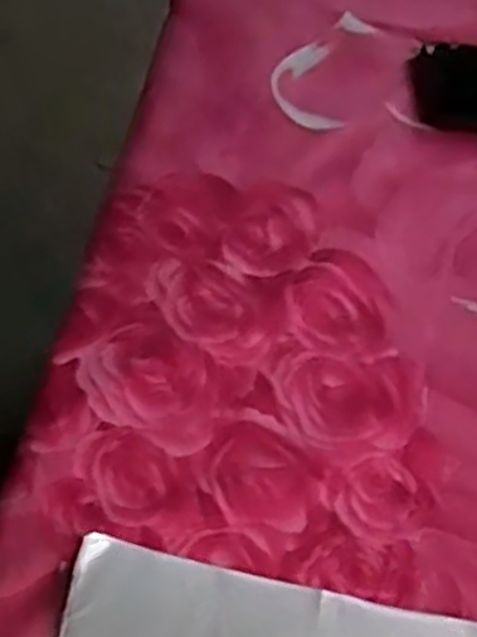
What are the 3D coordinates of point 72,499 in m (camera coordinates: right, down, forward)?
(-0.079, 0.086, 0.405)

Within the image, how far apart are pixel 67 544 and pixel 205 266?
0.599 ft

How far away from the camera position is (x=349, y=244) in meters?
0.523

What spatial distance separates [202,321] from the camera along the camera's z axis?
18.60 inches

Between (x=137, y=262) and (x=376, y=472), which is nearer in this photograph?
(x=376, y=472)

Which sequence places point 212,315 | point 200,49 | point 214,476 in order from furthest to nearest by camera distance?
point 200,49
point 212,315
point 214,476

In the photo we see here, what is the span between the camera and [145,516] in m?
0.399

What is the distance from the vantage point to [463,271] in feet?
1.704

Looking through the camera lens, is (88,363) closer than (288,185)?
Yes

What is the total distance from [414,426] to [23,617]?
0.219 meters

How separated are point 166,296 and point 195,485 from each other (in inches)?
4.65

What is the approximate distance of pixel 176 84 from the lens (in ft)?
1.933

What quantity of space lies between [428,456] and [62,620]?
201 millimetres

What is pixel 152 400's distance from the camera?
1.451 ft

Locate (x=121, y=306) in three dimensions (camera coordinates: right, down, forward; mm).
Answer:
(-64, -6, 481)

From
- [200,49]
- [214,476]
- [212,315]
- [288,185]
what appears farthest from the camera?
[200,49]

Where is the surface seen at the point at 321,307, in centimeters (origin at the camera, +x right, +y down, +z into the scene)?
(4.5, -0.4, 49.1)

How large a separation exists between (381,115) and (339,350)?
18.3 centimetres

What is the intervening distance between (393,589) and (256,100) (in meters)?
0.327

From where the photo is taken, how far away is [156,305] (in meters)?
0.482

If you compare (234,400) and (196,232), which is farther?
(196,232)

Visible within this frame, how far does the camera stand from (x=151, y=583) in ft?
1.237

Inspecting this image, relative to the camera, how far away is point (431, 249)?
52.6 centimetres
